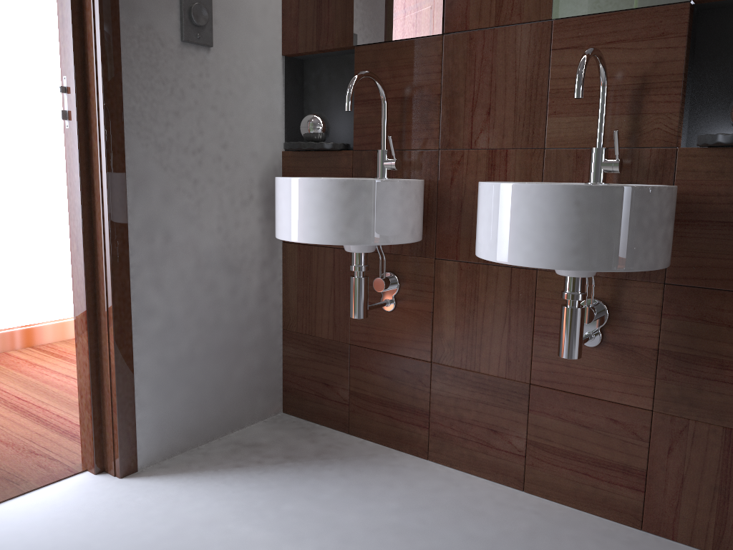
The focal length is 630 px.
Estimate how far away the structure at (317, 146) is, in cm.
211.1
